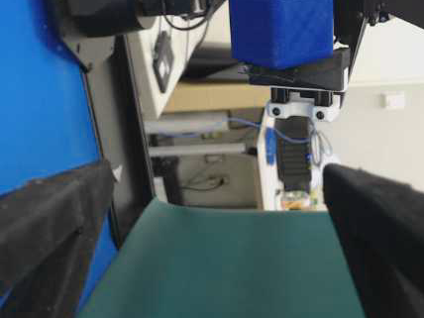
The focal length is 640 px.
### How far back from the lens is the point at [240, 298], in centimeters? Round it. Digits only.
80

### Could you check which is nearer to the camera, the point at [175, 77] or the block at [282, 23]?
block at [282, 23]

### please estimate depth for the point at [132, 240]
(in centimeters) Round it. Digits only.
94

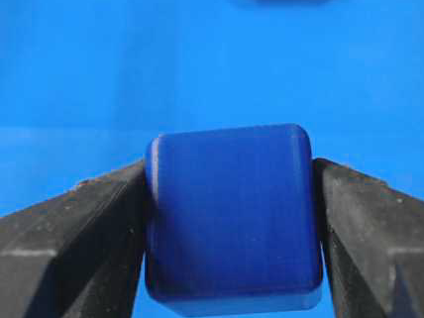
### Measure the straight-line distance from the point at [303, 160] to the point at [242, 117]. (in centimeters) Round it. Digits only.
44

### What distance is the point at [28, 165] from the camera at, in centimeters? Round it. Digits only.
55

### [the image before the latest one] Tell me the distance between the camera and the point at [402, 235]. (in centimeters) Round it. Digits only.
11

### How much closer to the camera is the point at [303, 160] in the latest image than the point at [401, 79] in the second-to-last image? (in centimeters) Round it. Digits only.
278

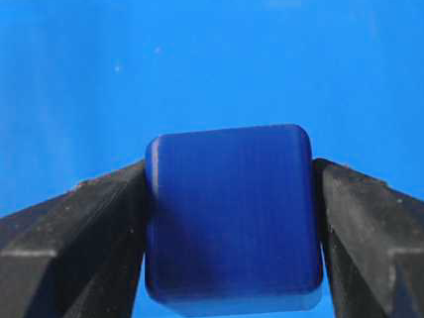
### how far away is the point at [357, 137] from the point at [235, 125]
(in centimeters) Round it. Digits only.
9

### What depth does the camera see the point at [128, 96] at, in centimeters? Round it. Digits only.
46

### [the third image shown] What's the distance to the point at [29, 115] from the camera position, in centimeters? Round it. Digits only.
46

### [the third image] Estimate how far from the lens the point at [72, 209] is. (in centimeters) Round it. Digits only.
11

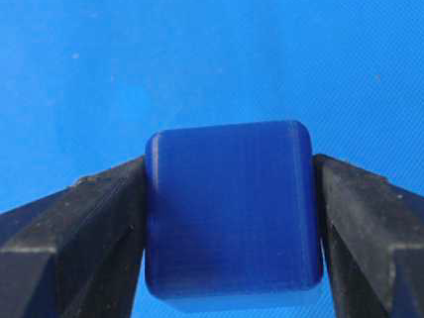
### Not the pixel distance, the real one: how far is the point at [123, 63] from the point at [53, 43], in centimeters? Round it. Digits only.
3

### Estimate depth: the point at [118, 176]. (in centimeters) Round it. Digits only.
13

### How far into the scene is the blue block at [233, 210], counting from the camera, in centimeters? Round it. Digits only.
13

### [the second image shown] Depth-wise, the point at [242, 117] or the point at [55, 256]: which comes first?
point at [55, 256]

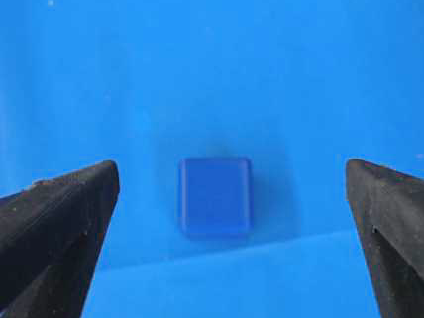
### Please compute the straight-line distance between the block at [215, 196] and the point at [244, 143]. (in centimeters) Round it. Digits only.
6

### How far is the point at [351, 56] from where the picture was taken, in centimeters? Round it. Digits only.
43

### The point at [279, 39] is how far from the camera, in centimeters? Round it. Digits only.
43

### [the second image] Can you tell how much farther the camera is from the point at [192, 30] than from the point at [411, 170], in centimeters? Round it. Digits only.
10

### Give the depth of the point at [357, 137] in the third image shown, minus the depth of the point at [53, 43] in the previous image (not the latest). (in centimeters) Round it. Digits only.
21

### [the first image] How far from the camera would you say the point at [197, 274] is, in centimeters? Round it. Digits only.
85

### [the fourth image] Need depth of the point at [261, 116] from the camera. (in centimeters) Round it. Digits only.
24

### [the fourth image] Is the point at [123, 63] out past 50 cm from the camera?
no

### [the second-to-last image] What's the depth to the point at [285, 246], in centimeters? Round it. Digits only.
12

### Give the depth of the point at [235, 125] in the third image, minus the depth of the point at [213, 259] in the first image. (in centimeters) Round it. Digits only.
-43

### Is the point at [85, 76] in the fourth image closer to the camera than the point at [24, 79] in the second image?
yes

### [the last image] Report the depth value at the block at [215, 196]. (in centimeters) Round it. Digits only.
36

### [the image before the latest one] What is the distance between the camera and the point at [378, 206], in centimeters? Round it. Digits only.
11

